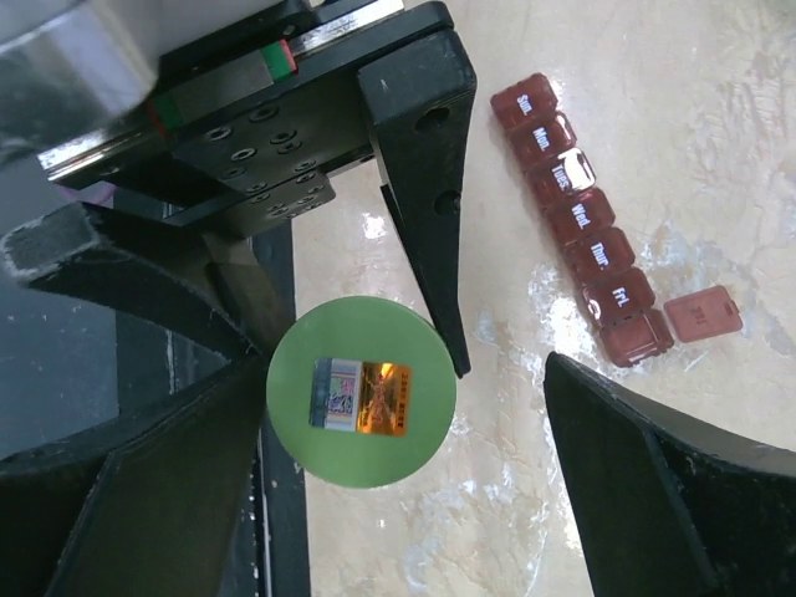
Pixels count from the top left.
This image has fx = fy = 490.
A sideways reach starts at the green lid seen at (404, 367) and ends at the maroon pill strip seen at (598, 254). Which image direction is that, left or right?
right
If a robot cleared objects in order of distance from the camera, nearest first, would the maroon pill strip be cleared before the green lid?
no
With the camera looking straight north, which compass direction, west or east, leads from the maroon pill strip toward the green lid?
west
If a ripple spread out evenly in all directions from the camera, which object would it pass first, the maroon pill strip or the green lid?
the green lid
